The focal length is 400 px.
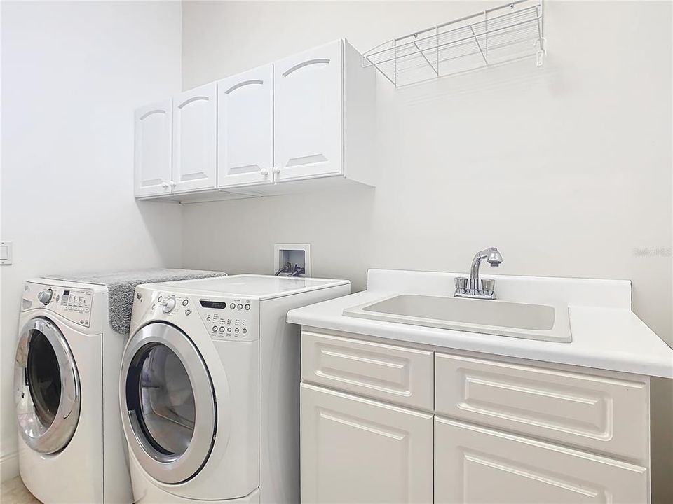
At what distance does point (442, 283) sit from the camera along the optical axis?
66.3 inches

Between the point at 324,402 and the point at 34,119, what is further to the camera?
the point at 34,119

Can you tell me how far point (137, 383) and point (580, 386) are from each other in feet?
4.79

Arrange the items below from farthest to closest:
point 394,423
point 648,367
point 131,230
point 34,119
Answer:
point 131,230
point 34,119
point 394,423
point 648,367

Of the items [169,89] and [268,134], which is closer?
[268,134]

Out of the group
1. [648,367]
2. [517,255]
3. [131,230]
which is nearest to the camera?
[648,367]

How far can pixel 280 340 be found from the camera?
1.41 meters

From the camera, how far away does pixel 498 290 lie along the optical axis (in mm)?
1567

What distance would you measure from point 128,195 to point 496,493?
2.32 metres

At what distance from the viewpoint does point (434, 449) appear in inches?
43.1

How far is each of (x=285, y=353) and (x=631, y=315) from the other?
1.16 m

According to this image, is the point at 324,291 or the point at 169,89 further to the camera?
the point at 169,89

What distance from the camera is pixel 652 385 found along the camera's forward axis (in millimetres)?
1343

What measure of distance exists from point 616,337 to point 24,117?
2.53 m

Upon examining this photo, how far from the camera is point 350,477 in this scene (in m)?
1.24

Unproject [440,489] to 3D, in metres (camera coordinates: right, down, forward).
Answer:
(0.28, 0.65, 1.09)

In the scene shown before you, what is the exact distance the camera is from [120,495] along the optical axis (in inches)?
63.6

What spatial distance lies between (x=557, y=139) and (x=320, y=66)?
976 mm

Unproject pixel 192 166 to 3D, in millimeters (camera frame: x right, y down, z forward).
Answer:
(-757, -451, 2094)

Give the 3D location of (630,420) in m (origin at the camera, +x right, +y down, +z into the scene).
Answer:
(0.64, 0.37, 0.87)

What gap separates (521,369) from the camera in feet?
3.20

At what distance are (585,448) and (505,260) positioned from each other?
80 cm

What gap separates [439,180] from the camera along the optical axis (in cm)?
173
